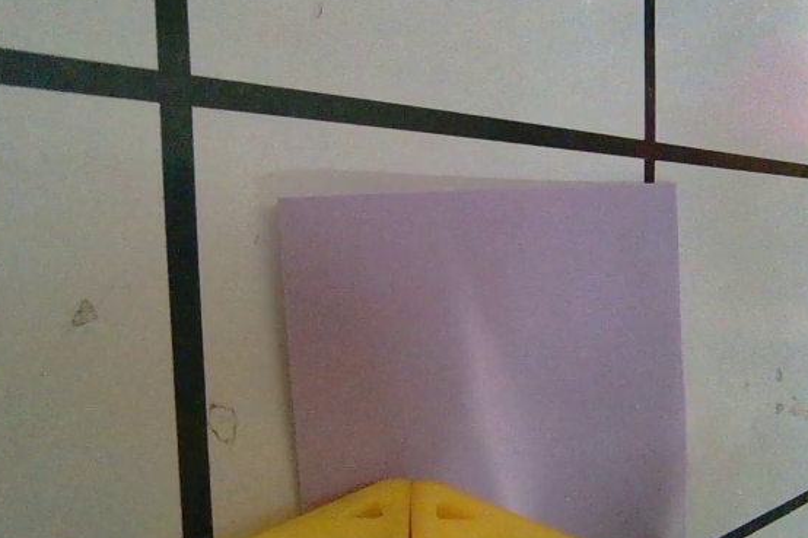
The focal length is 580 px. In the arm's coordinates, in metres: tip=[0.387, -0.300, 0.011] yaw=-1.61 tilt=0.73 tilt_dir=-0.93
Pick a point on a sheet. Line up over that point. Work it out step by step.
Sheet: pixel (489, 341)
Going straight down, the gripper lands at: (399, 505)
Error right in the image ≈ 0.019 m
Error up in the image ≈ 0.027 m
Image right, in the arm's axes = (cos(yaw), sin(yaw)) = (cos(-1.61), sin(-1.61)) = (-0.039, -0.999)
Image up, in the arm's axes = (-sin(yaw), cos(yaw)) = (0.999, -0.039)
Move = error right × image right + error up × image up = 0.019 × (-0.039, -0.999) + 0.027 × (0.999, -0.039) = (0.026, -0.020) m
Target = tip + move = (0.387, -0.300) + (0.026, -0.020) = (0.413, -0.320) m
Length of the move = √(0.026² + (-0.020)²) = 0.033 m
Already lined up (within 0.02 m)? 0.033 ≥ 0.02, so no
